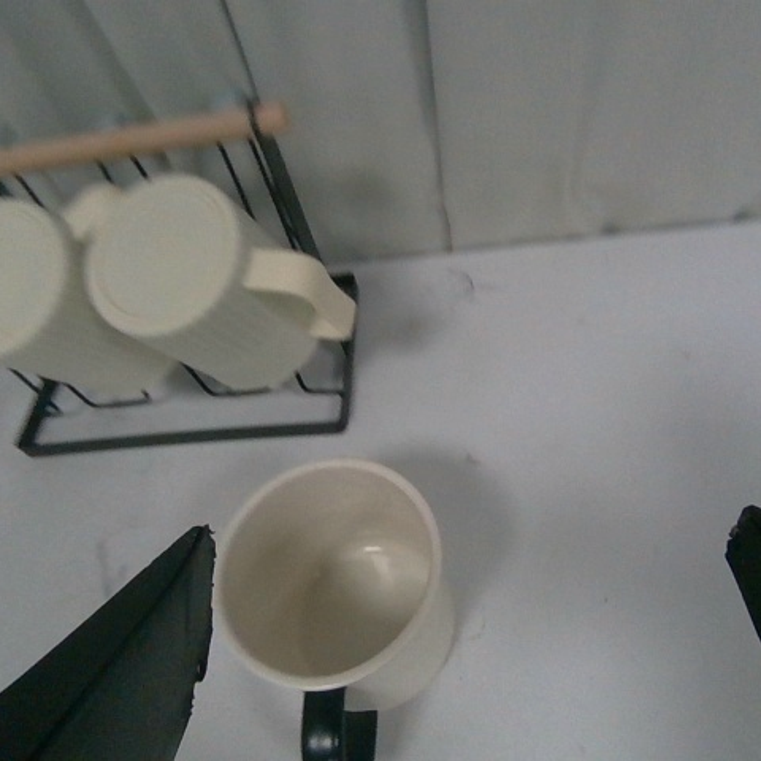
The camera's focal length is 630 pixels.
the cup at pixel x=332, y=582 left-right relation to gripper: left
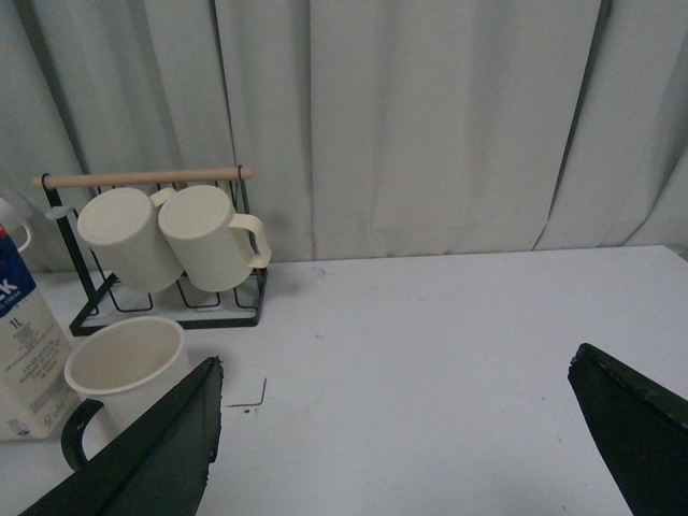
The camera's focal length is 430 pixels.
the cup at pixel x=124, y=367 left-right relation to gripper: left
